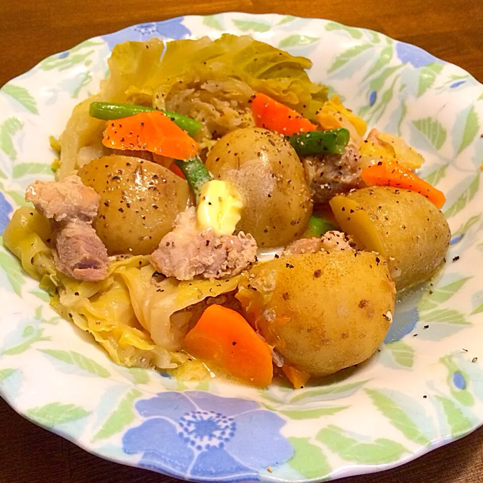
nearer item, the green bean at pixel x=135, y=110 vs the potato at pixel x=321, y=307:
The potato.
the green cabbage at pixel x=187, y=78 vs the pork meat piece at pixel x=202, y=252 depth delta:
5.0 cm.
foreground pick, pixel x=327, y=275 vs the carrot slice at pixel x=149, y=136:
Pixel x=327, y=275.
